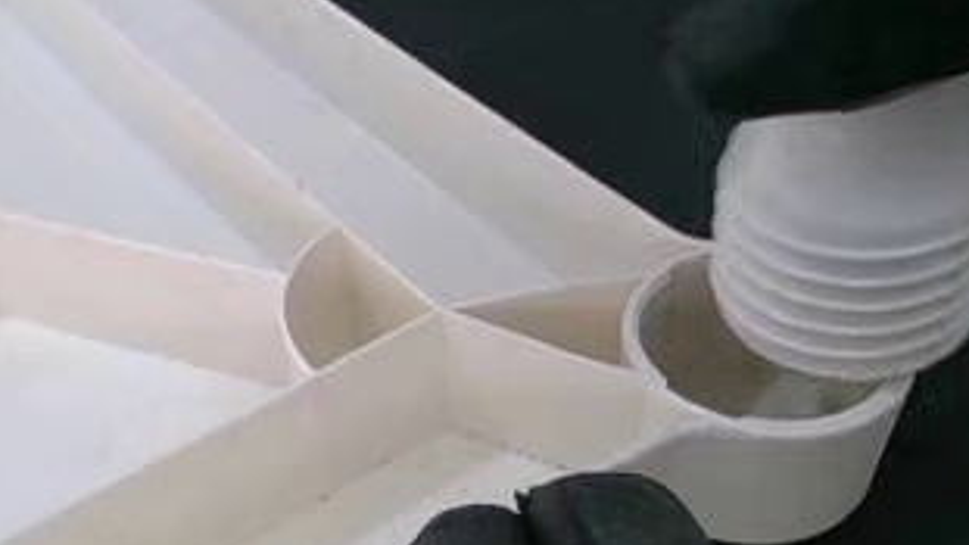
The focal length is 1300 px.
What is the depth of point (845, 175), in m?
0.186
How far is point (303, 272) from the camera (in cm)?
24.4
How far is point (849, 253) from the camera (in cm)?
19.1
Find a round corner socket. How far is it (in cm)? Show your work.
Position in the image: (771, 462)
Endpoints: (623, 341), (865, 494)
Apparent size = sqrt((865 - 623)**2 + (494 - 341)**2) = 286 px
True size ~ 5.2 cm
Distance from the camera = focal length * true size / apparent size = 1300 * 5.2 / 286 = 23.6 cm
